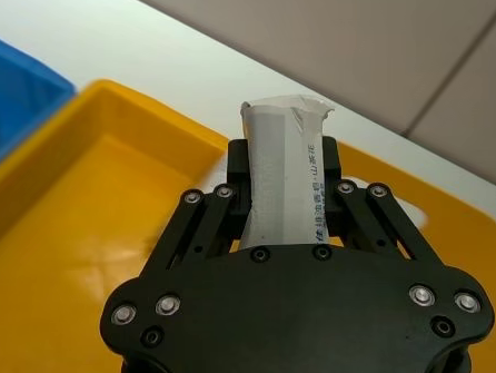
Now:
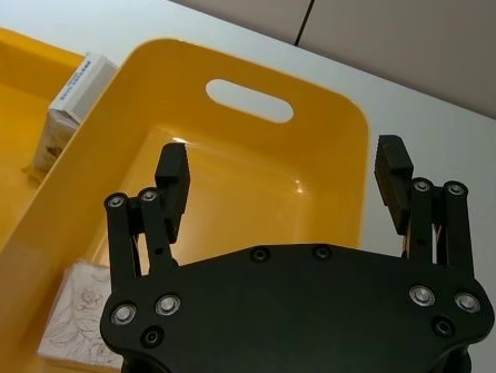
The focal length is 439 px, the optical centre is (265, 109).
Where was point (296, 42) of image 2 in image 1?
[406, 134]
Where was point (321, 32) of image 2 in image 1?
[436, 131]
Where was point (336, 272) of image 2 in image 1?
on the gripper
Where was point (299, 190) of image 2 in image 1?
hidden
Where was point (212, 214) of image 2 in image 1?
hidden
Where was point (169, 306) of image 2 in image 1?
on the gripper
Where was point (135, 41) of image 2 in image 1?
hidden
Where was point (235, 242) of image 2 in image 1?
hidden
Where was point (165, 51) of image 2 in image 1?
hidden
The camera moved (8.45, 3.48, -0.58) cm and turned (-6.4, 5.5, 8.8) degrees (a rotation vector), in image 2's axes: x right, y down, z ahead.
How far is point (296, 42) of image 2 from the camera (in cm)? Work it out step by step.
In image 1: (406, 134)
Lens distortion: small
Corrected for the turn = (406, 134) rotated by (6.4, -5.5, -8.8) degrees = (360, 67)
Shift in x = 360 - 296 = 64 px
Pixels from centre = 360 - 265 = 95 px
Depth = (focal length * move right - pixels from centre * move ahead) / shift = (439 * 8.45 - 95 * (-0.58)) / 64 = (3709.55 - (-55.1)) / 64 = 3764.65 / 64 = 58.8 cm
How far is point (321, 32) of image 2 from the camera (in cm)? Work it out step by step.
In image 1: (436, 131)
Lens distortion: small
Corrected for the turn = (436, 131) rotated by (6.4, -5.5, -8.8) degrees = (387, 60)
Shift in x = 387 - 321 = 66 px
Pixels from centre = 387 - 265 = 122 px
Depth = (focal length * move right - pixels from centre * move ahead) / shift = (439 * 8.45 - 122 * (-0.58)) / 66 = (3709.55 - (-70.76)) / 66 = 3780.31 / 66 = 57.3 cm
